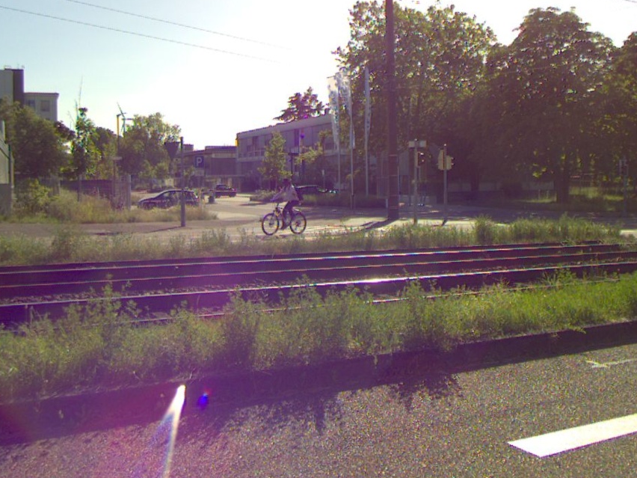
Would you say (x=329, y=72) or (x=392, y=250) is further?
(x=329, y=72)

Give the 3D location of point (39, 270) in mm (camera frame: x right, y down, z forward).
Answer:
(-4219, 452, 10988)

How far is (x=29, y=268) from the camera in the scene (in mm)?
10932

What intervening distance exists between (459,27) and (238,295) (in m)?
56.3

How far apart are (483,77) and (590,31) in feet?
24.1

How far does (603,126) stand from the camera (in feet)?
155

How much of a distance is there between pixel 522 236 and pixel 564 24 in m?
34.5

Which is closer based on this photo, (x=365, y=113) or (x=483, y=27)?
(x=365, y=113)

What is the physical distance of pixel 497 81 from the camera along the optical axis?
157ft

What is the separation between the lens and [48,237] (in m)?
12.3

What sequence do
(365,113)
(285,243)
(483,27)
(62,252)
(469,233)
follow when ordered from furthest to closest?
(483,27) > (365,113) > (469,233) > (285,243) > (62,252)

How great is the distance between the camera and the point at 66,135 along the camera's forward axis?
32.0 meters

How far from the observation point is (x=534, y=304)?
7.30 m

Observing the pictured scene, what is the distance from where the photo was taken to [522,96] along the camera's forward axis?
1853 inches

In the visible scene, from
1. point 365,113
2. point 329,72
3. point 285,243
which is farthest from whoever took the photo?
point 329,72

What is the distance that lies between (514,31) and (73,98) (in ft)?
104

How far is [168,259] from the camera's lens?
11990 millimetres

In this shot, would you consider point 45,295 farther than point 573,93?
No

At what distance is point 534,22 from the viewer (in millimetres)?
47383

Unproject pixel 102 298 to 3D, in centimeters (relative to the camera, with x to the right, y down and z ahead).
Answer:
(-249, 64, 842)

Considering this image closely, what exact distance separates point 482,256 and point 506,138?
115 ft

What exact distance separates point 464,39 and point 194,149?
117ft

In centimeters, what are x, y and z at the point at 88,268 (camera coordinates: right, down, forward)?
(-359, 43, 1137)
